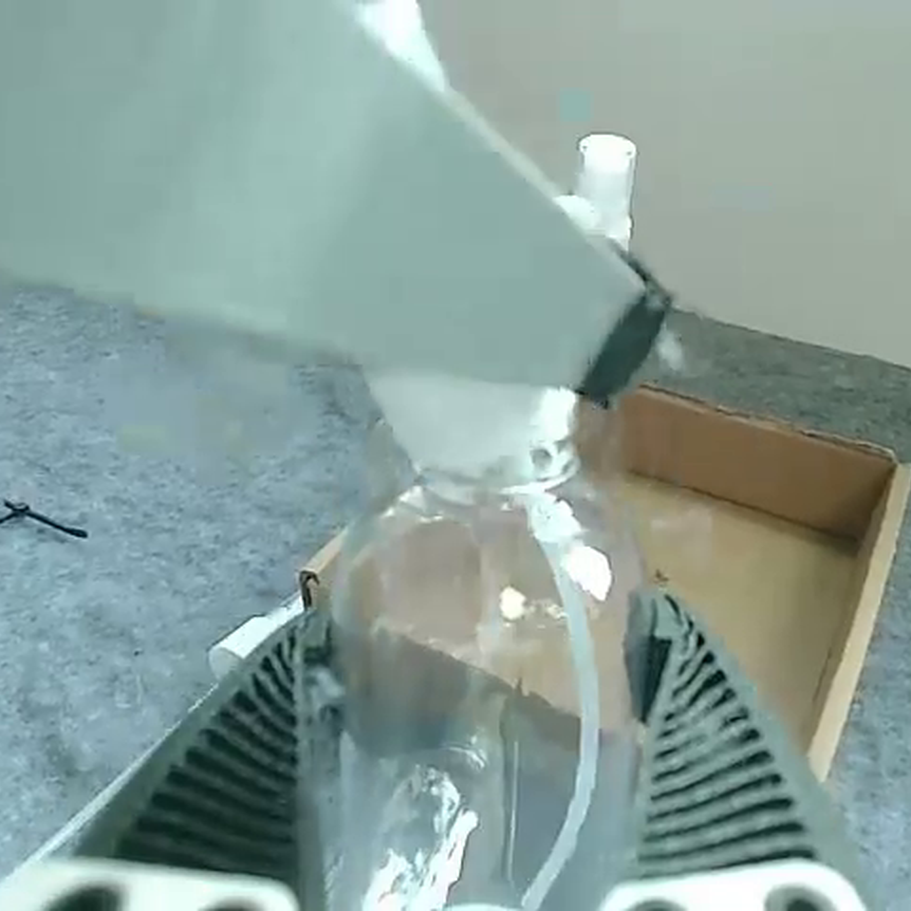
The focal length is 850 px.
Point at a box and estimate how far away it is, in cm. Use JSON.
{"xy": [767, 520], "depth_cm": 34.2}
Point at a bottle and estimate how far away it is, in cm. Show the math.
Position in the image: (484, 583)
Opposite edges: (334, 664), (628, 666)
Size in the image = √((628 - 334)² + (666 - 664)²) = 294 px
True size ≈ 3.8 cm
Distance = focal length · true size / size in the image = 850 · 3.8 / 294 = 11.0 cm
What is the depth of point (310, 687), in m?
0.10
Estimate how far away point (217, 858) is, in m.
0.08
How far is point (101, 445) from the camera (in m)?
0.38
